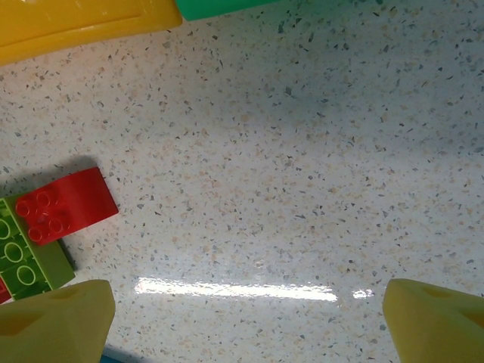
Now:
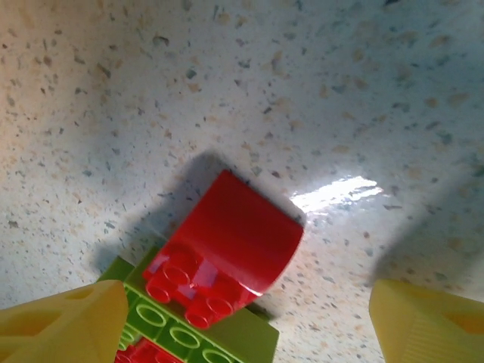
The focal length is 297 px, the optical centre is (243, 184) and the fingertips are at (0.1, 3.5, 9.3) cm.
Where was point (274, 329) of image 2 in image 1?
[73, 273]
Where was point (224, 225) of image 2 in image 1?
[82, 188]
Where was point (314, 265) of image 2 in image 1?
[115, 235]
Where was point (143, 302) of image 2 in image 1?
[2, 217]
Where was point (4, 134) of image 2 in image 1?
out of view
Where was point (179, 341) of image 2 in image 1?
[7, 256]
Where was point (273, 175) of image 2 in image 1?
[117, 179]
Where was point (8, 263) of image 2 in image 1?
out of view
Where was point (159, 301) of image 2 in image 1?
[20, 214]
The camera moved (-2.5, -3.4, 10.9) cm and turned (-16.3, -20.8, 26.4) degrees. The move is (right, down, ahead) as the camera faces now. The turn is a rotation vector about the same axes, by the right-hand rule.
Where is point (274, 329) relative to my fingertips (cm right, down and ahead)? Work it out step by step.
Match in image 1: (73, 273)
Lens distortion: small
Corrected for the turn = (73, 273) rotated by (16.3, 20.8, -26.4) degrees = (228, 216)
Parallax in y = 216 − 329 = -113 px
Pixels from centre = 216 − 184 = 32 px
Depth = (focal length × move down − pixels from centre × move ahead) / parallax = (297 × (-3.4) − 32 × 10.9) / (-113) = (-1009.8 − 348.8) / (-113) = -1358.6 / (-113) = 12.0 cm
Right of the camera = (x − centre x) × depth / focal length = (274 − 243) × 12.0 / 297 = 1.3 cm
Down from the camera = (y − centre y) × depth / focal length = (329 − 184) × 12.0 / 297 = 5.9 cm
From the fingertips = (right, down, depth) − fingertips = (1.3, 5.9, 12.0) − (0.1, 3.5, 9.3) = (1.2, 2.4, 2.7) cm
Between the fingers? no
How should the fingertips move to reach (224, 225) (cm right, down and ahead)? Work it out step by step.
Match in image 1: (82, 188)
Lens distortion: small
Corrected for the turn = (82, 188) rotated by (16.3, 20.8, -26.4) degrees = (198, 150)
Parallax in y = 150 − 225 = -75 px
Pixels from centre = 150 − 184 = -34 px
Depth = (focal length × move down − pixels from centre × move ahead) / parallax = (297 × (-3.4) − (-34) × 10.9) / (-75) = (-1009.8 − (-370.6)) / (-75) = -639.2 / (-75) = 8.5 cm
Right of the camera = (x − centre x) × depth / focal length = (224 − 243) × 8.5 / 297 = -0.5 cm
Down from the camera = (y − centre y) × depth / focal length = (225 − 184) × 8.5 / 297 = 1.2 cm
From the fingertips = (right, down, depth) − fingertips = (-0.5, 1.2, 8.5) − (0.1, 3.5, 9.3) = (-0.6, -2.3, -0.8) cm
Between the fingers? no
